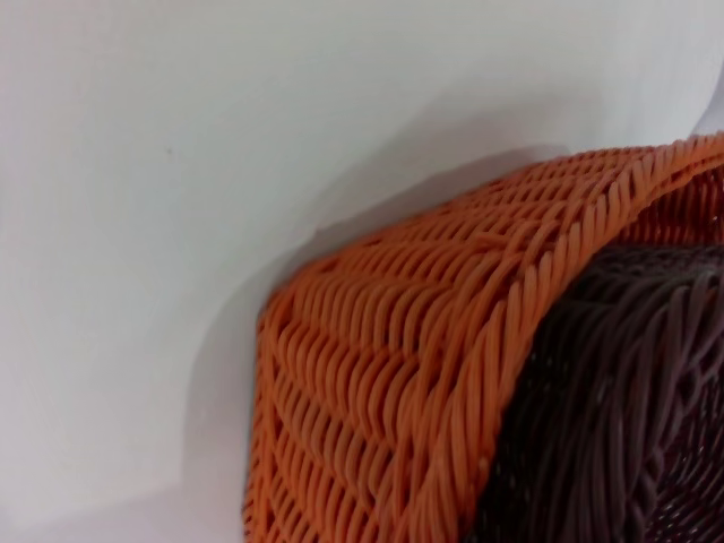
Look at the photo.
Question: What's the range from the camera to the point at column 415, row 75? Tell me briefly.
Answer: The point at column 415, row 75 lies at roughly 22.3 cm from the camera.

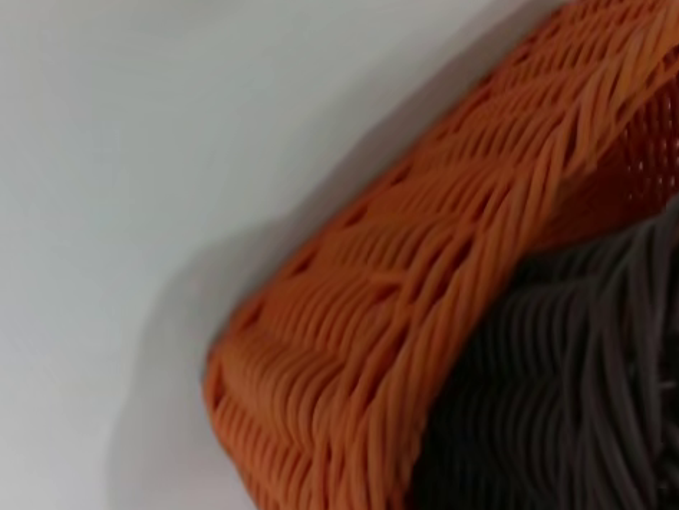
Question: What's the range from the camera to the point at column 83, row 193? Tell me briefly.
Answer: The point at column 83, row 193 lies at roughly 21.5 cm from the camera.

